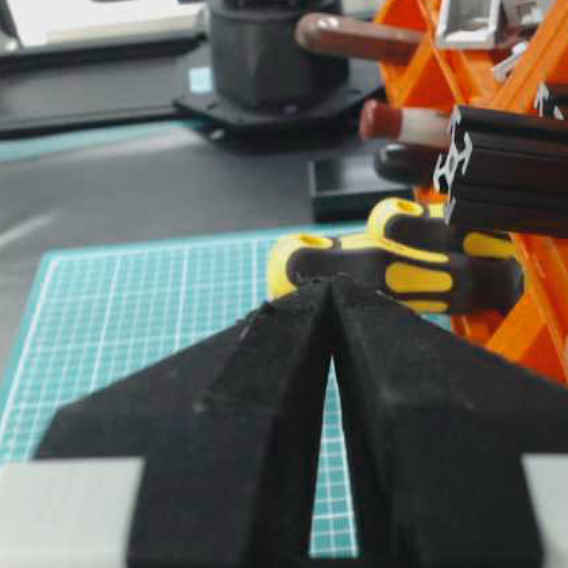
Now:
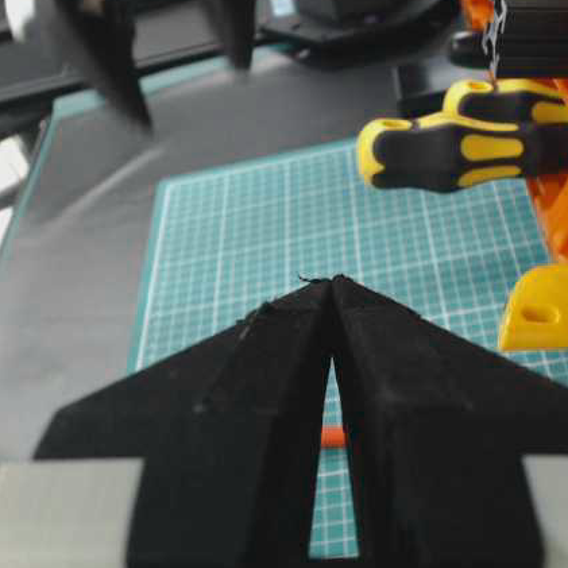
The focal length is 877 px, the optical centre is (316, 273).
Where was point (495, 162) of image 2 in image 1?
[421, 296]
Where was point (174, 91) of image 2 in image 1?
[75, 155]
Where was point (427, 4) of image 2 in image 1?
[349, 101]
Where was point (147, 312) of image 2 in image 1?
[9, 403]
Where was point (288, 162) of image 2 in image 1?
[187, 248]
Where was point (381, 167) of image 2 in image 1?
[293, 289]
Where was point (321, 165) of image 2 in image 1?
[223, 255]
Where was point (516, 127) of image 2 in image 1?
[445, 258]
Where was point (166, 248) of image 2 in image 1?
[41, 330]
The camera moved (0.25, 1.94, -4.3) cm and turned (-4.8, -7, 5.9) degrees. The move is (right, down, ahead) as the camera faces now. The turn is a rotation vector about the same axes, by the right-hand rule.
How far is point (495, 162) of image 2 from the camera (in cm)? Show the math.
Same point in image 1: (421, 296)
Lens distortion: small
Without the rotation = (421, 296) rotated by (4.8, 7, -5.9) degrees = (530, 205)
Disparity in y = 205 - 162 = 43 px
Pixels from centre = 205 - 273 = -68 px
Depth = (focal length * move down - pixels from centre * move ahead) / disparity = (877 * 1.94 - (-68) * (-4.3)) / 43 = (1701.38 - 292.4) / 43 = 1408.98 / 43 = 32.8 cm
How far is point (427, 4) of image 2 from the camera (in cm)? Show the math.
Same point in image 1: (349, 101)
Lens distortion: small
Without the rotation = (349, 101) rotated by (4.8, 7, -5.9) degrees = (437, 13)
Disparity in x = 437 - 427 = 10 px
Pixels from centre = 437 - 316 = 121 px
Depth = (focal length * move right - pixels from centre * move ahead) / disparity = (877 * 0.25 - 121 * (-4.3)) / 10 = (219.25 - (-520.3)) / 10 = 739.55 / 10 = 74.0 cm
